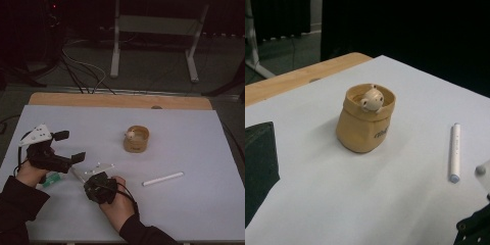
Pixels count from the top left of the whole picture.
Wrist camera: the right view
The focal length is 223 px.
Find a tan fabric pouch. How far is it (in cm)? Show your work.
Position in the image: (365, 120)
Opposite edges: (341, 112), (389, 124)
Apparent size = sqrt((389 - 341)^2 + (124 - 112)^2) = 49 px
Actual size ≈ 7.1 cm
Depth = focal length * actual size / apparent size = 223 * 7.1 / 49 = 32.3 cm
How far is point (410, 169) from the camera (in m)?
0.32
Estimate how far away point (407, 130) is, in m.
0.40
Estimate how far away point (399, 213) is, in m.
0.26
